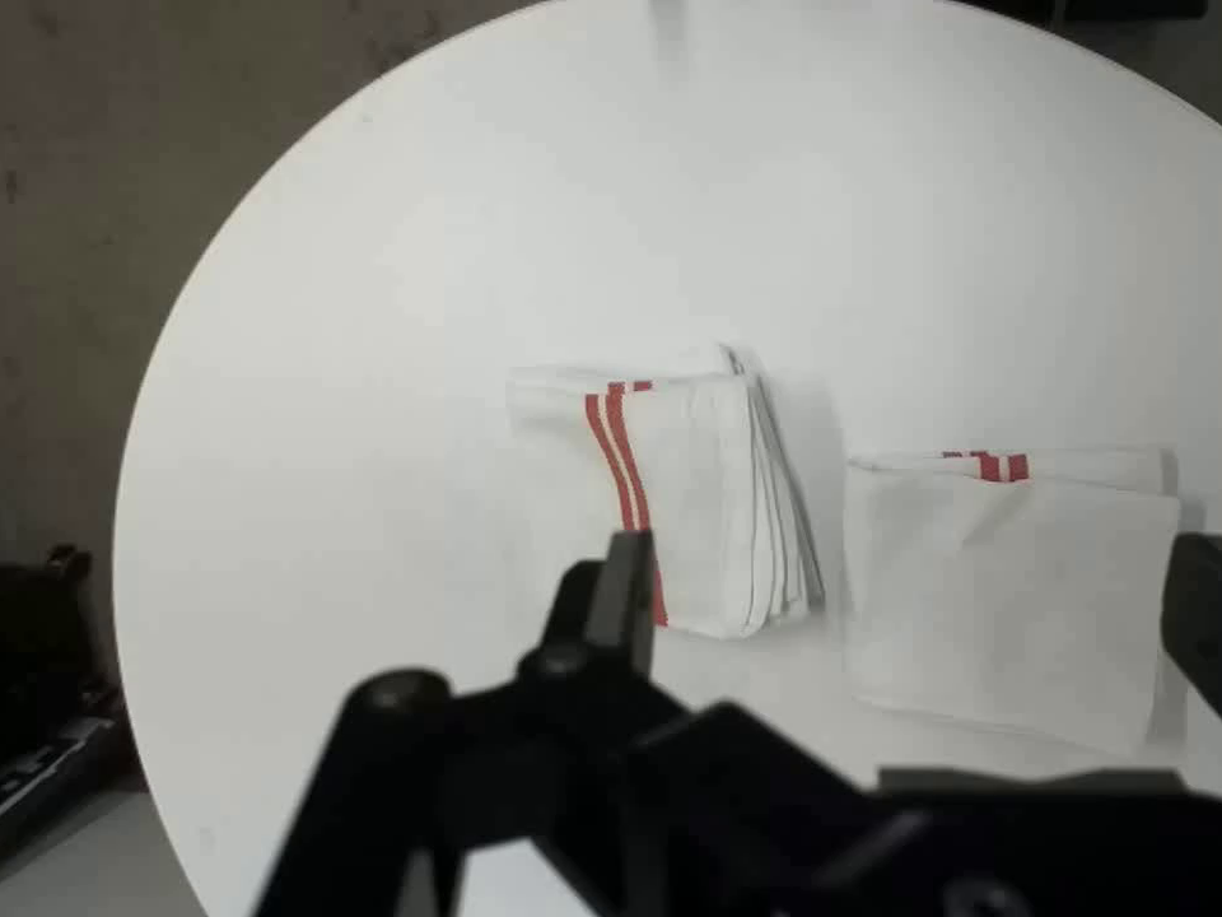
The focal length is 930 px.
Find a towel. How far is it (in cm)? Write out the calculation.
Position in the image: (1003, 543)
Edge pixels: (1009, 729), (1012, 452)
Span in the image = √((1012 − 1009)² + (729 − 452)²) = 277 px
Actual span ≈ 15.6 cm
Distance = focal length × actual span / span in the image = 930 × 15.6 / 277 = 52.4 cm
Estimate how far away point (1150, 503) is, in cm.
46.7
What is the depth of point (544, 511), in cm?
58.3
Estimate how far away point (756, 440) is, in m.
0.467
